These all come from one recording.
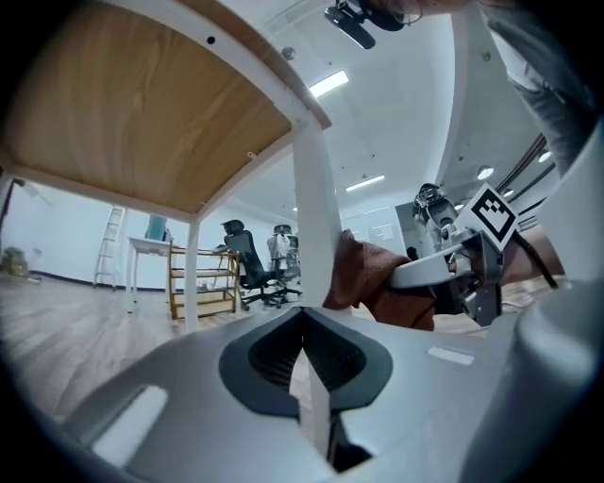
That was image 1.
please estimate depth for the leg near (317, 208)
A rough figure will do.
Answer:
Approximately 0.2 m
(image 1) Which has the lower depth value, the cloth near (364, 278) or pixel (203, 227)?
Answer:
The cloth near (364, 278)
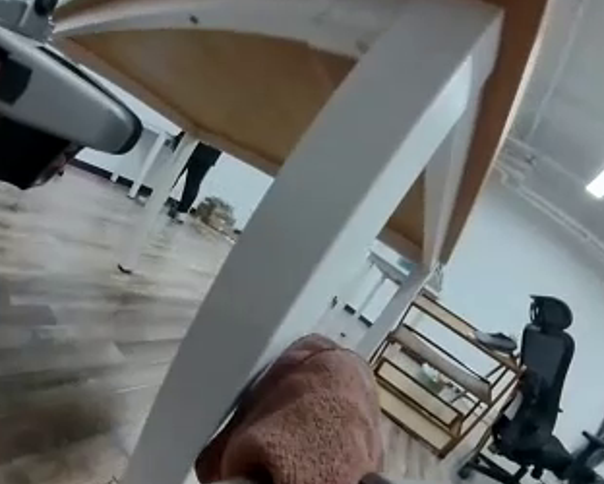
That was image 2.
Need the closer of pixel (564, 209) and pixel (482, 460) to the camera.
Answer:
Pixel (482, 460)
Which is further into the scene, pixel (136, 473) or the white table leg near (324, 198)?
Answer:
Pixel (136, 473)
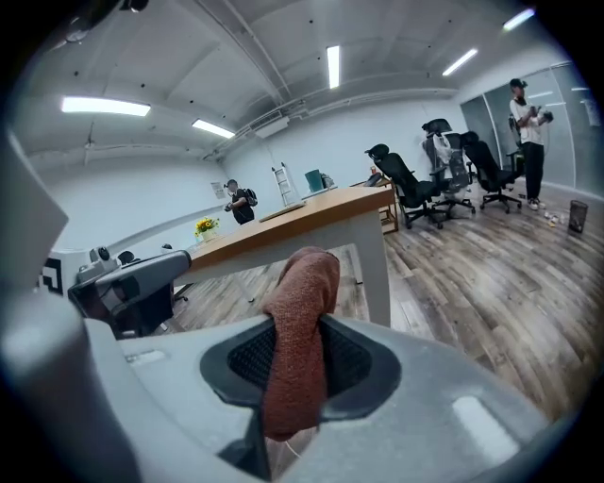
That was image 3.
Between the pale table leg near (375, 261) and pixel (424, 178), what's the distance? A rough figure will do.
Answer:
Approximately 4.8 m
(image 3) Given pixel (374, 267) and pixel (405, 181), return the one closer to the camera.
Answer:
Pixel (374, 267)
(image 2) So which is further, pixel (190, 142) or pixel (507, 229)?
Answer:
Pixel (507, 229)
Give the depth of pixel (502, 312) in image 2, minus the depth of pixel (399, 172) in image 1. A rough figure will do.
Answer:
-1.1 m
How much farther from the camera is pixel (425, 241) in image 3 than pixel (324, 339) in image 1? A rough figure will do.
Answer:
1.1 m
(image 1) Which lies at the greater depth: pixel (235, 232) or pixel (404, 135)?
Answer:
Pixel (404, 135)
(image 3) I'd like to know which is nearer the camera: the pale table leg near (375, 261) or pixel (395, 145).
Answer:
The pale table leg near (375, 261)
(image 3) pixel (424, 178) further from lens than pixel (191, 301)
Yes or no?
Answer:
Yes
